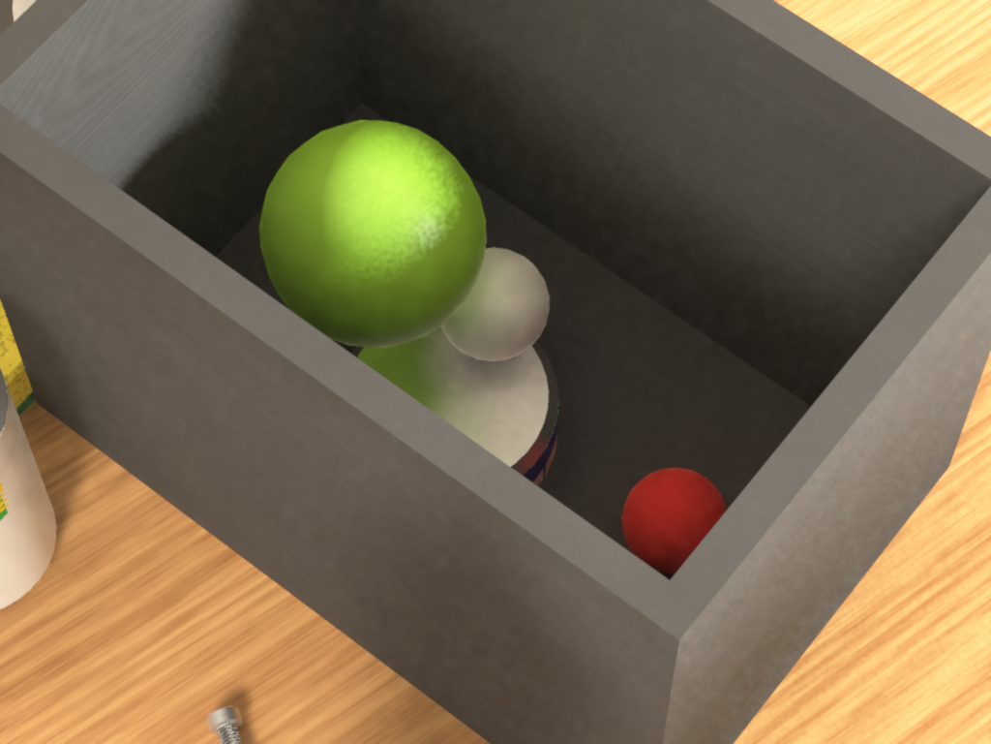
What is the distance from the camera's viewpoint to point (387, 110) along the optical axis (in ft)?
3.623

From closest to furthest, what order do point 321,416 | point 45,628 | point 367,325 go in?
point 321,416 < point 367,325 < point 45,628

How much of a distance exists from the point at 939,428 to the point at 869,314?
4.8 centimetres

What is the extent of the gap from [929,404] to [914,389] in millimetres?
47

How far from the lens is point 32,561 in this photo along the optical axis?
100.1cm

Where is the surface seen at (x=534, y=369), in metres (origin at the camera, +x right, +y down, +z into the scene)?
(0.015, -0.001, 1.019)

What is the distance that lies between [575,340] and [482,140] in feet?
0.289

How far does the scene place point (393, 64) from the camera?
1068 mm

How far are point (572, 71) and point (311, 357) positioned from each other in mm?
207

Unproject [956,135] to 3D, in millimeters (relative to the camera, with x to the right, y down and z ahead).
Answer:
(148, -76, 853)

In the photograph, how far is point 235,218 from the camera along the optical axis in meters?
1.077

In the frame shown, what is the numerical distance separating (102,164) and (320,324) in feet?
0.317

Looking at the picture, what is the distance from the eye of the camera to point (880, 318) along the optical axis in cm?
96.0

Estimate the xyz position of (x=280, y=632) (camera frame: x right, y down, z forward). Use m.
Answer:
(-0.082, 0.099, 1.012)

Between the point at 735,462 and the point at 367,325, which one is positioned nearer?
the point at 367,325

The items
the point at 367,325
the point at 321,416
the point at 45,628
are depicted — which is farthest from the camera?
the point at 45,628

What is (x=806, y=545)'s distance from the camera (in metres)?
0.867

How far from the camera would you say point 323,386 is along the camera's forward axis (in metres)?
0.814

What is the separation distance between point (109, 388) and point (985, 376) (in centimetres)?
34.7

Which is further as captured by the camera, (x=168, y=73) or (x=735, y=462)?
(x=735, y=462)

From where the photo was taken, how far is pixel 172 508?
1.035 metres

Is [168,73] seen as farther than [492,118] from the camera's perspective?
No

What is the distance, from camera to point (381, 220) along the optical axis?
0.929 metres
